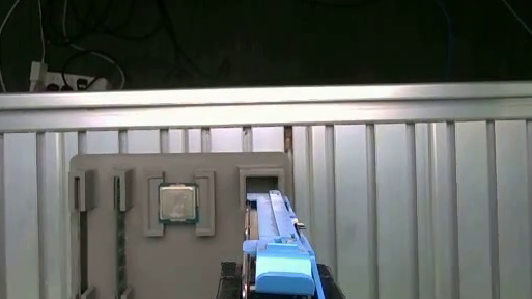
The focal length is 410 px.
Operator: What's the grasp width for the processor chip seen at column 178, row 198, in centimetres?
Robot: 3.3
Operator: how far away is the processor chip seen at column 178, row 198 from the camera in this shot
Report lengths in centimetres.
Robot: 37.4
